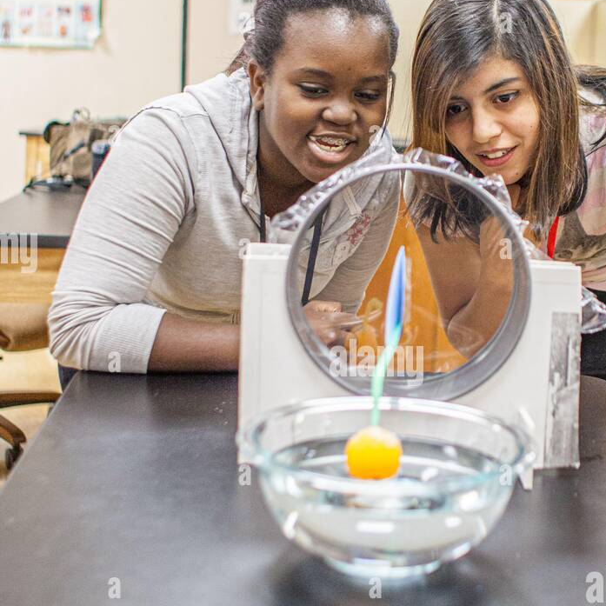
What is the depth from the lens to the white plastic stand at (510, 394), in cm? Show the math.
Opposite edges: (239, 355), (579, 377)
True size across the view ≈ 28.1 cm
Apparent size = √((579 - 239)² + (377 - 355)²) = 341 px
Focal length ≈ 1090 px
Distance from the camera = focal length · true size / apparent size = 1090 · 28.1 / 341 = 89.8 cm
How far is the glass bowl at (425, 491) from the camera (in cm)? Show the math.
Opposite edges: (251, 463), (528, 463)
True size across the view ≈ 17.2 cm
Apparent size = 528 - 251 = 277 px
Distance from the camera = focal length · true size / apparent size = 1090 · 17.2 / 277 = 67.7 cm
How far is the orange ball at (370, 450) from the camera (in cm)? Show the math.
Opposite edges: (344, 453), (402, 453)
True size across the view ≈ 3.8 cm
Apparent size = 402 - 344 = 58 px
Distance from the camera = focal length · true size / apparent size = 1090 · 3.8 / 58 = 71.4 cm
